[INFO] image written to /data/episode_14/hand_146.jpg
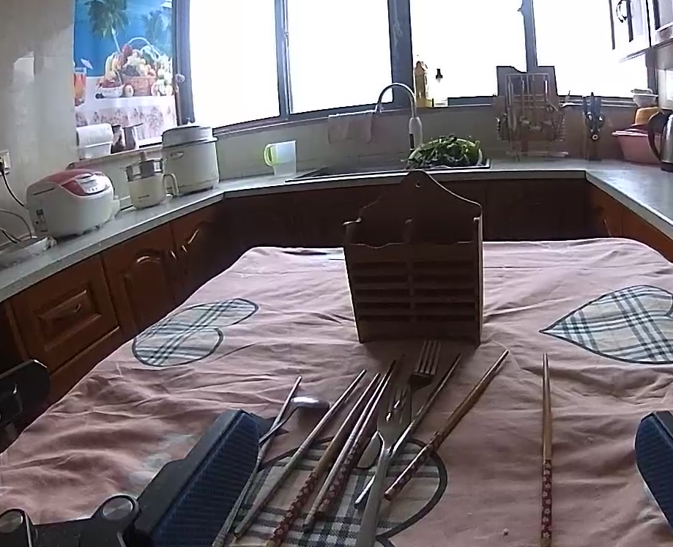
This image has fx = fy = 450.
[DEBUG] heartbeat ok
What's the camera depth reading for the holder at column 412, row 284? About 18.7 inches
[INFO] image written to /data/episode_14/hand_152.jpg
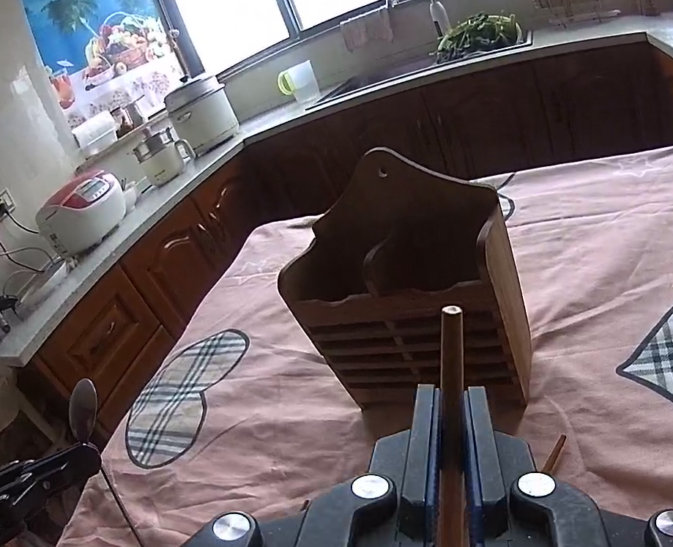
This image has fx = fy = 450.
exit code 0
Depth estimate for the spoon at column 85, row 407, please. About 8.7 inches
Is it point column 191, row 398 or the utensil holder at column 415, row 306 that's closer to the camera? The utensil holder at column 415, row 306
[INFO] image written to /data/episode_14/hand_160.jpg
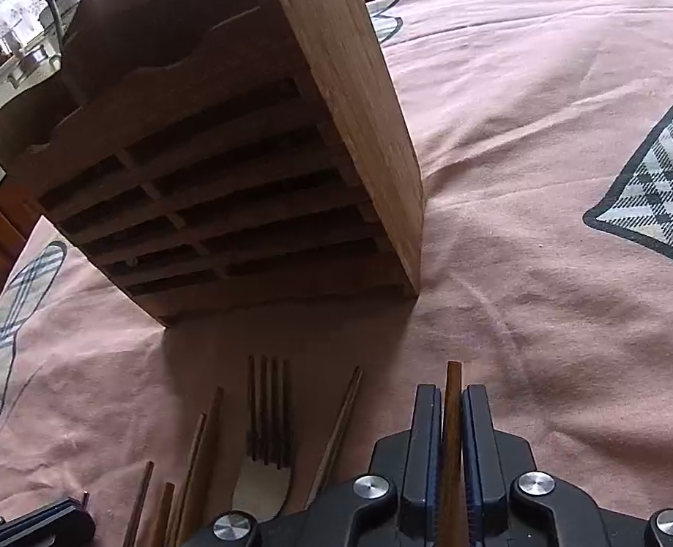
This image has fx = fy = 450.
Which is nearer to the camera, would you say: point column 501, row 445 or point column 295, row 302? Point column 501, row 445
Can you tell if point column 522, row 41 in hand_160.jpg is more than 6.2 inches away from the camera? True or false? True
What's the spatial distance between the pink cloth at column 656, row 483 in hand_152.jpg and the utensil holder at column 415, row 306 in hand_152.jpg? About 7.3 inches
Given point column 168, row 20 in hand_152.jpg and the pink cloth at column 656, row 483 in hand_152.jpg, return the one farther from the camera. Point column 168, row 20 in hand_152.jpg
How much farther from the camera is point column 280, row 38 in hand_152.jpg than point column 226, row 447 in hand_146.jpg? 79.2 inches
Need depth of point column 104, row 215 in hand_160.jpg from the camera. About 6.4 inches
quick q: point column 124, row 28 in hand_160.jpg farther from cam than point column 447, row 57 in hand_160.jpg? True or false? False
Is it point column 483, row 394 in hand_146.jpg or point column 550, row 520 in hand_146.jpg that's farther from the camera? Point column 483, row 394 in hand_146.jpg
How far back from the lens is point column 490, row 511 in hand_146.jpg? About 10.0 inches
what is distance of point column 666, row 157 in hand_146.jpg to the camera About 49.4 inches
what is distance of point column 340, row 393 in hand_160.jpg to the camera About 6.1 inches
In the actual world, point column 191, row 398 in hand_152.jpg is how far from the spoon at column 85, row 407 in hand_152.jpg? About 10.5 inches
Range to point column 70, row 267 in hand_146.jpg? About 43.7 inches
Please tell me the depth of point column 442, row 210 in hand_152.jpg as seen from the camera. About 11.4 inches
